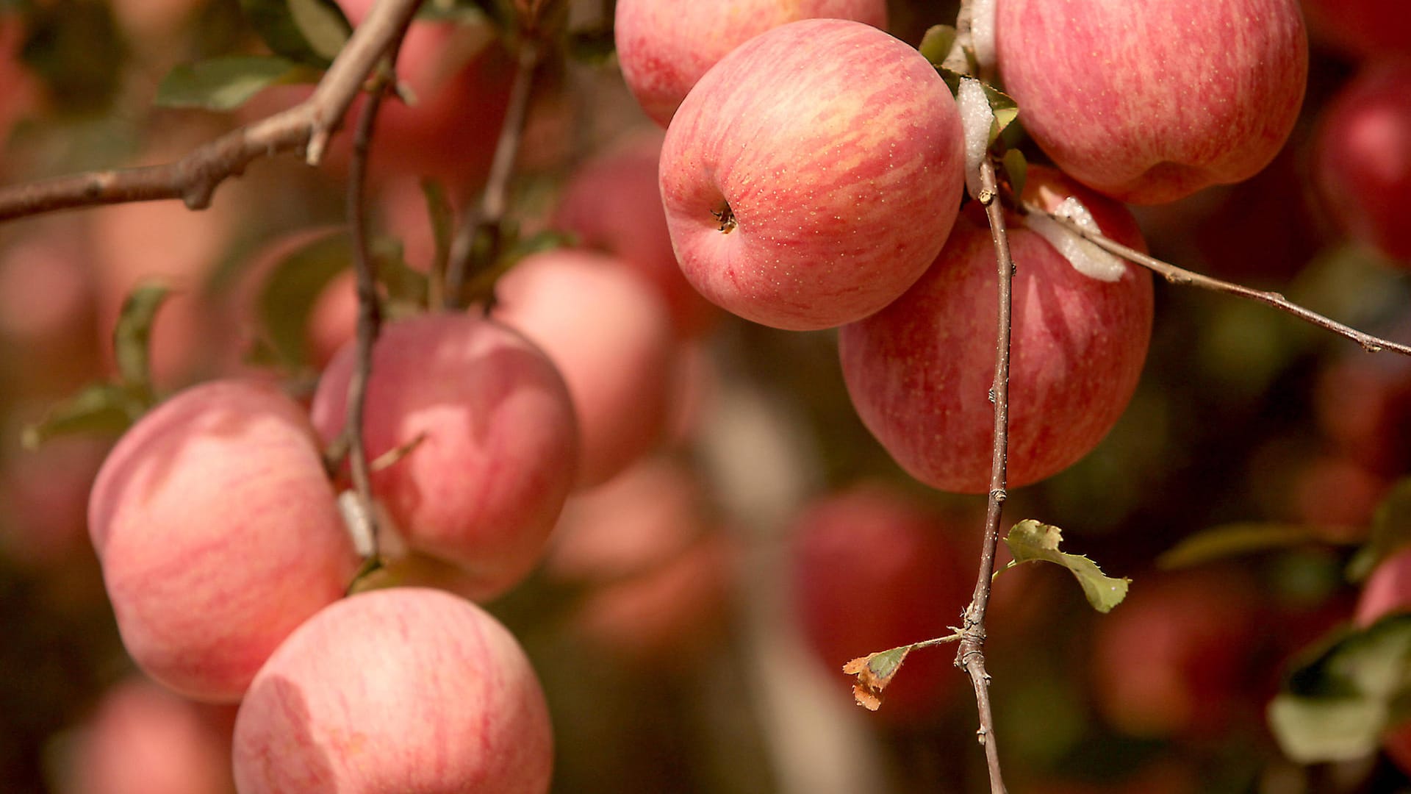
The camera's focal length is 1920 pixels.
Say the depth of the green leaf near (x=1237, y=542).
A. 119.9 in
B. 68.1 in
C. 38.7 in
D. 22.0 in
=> D
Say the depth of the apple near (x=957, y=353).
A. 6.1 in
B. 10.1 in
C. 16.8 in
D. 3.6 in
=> C
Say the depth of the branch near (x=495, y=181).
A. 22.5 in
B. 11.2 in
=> A
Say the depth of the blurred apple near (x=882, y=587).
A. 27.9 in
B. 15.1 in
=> A
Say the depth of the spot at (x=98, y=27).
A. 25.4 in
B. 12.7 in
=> A
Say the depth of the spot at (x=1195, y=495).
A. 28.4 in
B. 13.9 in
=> A
